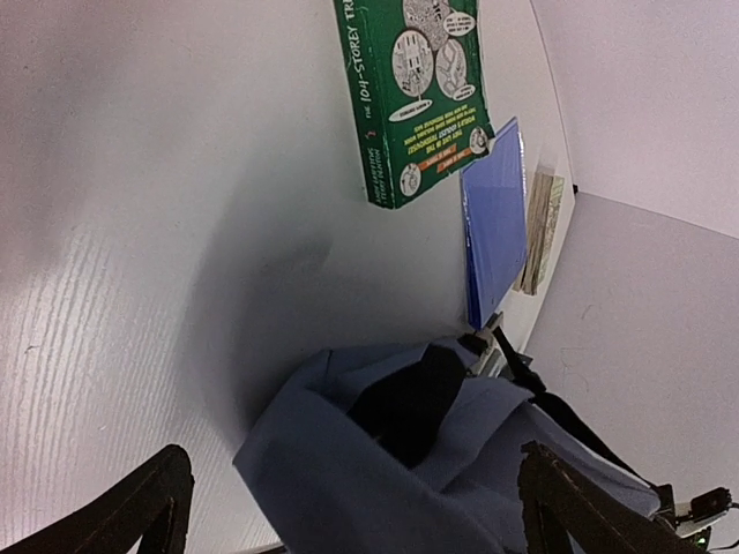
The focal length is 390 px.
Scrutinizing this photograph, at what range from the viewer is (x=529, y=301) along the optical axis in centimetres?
75.7

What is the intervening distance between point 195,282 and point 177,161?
0.061m

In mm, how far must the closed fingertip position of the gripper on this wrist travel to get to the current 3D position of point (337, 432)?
107

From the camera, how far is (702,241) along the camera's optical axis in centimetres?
71.1

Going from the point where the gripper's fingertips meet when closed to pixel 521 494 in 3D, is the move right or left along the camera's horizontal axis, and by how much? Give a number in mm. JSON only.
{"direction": "right", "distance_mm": 44}

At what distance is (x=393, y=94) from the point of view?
222 millimetres

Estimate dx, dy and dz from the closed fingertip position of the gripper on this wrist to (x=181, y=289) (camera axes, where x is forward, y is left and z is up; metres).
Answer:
(0.087, 0.088, 0.042)

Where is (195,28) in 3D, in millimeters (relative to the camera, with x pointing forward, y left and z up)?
(143, 73, 108)

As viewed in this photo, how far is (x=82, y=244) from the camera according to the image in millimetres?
136

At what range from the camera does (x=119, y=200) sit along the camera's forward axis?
5.66 inches

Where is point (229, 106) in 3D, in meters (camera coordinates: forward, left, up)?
(0.171, 0.063, 0.078)

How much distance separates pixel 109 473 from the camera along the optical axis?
165 millimetres

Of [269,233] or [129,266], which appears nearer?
[129,266]

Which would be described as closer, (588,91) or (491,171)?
(491,171)

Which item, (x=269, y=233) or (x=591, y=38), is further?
(x=591, y=38)

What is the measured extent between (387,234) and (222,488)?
0.224 m

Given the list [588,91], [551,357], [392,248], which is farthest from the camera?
[551,357]

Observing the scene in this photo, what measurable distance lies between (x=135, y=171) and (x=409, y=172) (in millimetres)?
172

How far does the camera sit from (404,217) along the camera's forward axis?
31.2 cm

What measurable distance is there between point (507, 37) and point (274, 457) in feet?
1.514

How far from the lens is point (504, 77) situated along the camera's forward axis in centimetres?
38.9

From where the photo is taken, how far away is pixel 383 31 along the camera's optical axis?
20.0cm

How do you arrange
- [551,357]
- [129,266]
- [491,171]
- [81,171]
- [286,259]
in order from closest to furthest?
1. [81,171]
2. [129,266]
3. [286,259]
4. [491,171]
5. [551,357]

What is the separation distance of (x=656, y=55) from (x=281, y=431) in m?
0.654

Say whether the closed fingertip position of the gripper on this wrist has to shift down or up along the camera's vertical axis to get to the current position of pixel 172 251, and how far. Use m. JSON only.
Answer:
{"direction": "up", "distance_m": 0.061}

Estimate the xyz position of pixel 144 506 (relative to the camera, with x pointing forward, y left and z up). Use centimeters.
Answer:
(6.6, 4.7, -5.1)

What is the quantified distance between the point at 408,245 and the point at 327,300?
0.097 metres
